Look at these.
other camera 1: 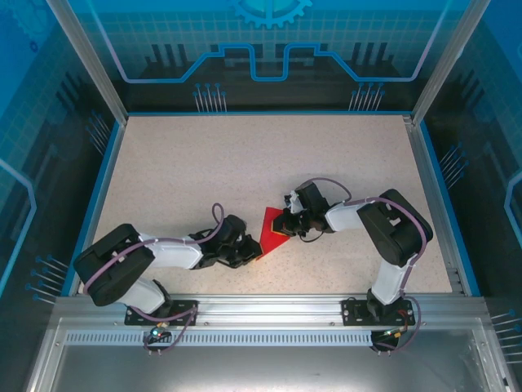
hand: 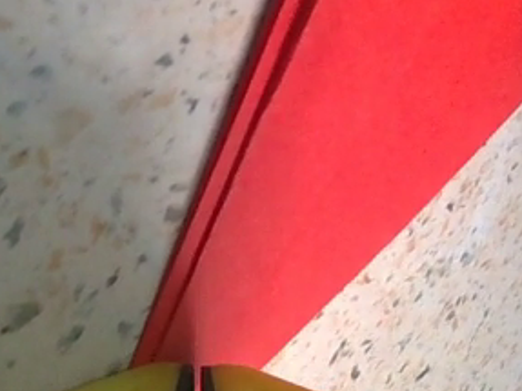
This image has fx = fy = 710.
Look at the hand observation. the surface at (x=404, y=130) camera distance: 114 millimeters.
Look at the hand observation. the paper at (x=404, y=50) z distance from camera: 104 millimeters.
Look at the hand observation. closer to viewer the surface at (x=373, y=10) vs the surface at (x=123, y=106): The surface at (x=123, y=106).
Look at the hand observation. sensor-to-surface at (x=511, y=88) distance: 139 millimeters.
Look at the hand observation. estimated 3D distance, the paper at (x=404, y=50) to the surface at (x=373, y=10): 12 millimeters.
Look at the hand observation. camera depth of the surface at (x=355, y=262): 120 millimeters.
